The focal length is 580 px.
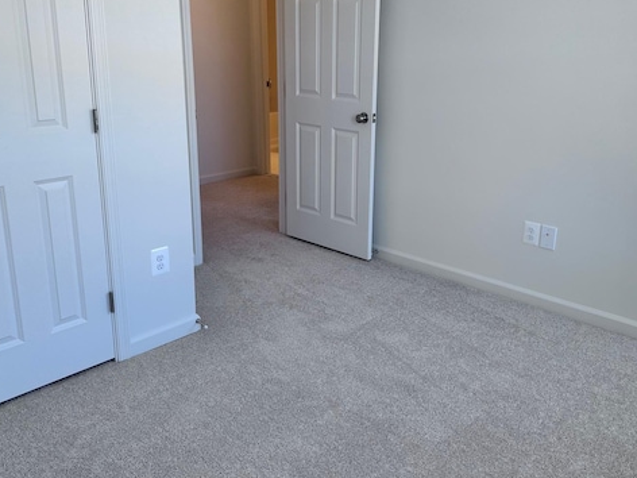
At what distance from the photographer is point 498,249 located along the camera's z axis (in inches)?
129

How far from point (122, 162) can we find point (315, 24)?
1740mm

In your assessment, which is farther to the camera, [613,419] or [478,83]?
[478,83]

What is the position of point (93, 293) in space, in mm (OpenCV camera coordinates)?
(-945, 227, 2531)

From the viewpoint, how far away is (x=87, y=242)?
8.04 ft

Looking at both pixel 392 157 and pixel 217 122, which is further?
pixel 217 122

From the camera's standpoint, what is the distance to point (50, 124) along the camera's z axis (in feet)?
7.35

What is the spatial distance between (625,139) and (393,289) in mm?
1460

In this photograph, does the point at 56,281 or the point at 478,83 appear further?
the point at 478,83

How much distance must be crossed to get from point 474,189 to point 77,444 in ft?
7.57

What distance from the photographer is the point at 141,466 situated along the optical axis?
2.03 m

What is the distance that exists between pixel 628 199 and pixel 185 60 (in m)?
2.56

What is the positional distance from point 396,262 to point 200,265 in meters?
1.25

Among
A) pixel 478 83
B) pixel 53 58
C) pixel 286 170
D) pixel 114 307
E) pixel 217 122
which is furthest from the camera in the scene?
pixel 217 122

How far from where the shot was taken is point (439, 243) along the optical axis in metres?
3.54

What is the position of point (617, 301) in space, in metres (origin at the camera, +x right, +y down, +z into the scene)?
(1.49, 0.31, 2.86)

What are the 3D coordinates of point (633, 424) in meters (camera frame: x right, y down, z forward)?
(1.19, 0.70, 2.19)

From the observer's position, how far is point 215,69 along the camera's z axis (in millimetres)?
5621

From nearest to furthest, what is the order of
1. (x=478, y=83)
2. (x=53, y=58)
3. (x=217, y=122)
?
1. (x=53, y=58)
2. (x=478, y=83)
3. (x=217, y=122)

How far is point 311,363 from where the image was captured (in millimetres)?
2635

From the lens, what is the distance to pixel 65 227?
2373 millimetres

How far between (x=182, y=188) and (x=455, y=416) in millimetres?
1531

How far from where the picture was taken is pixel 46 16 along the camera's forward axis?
2.14m
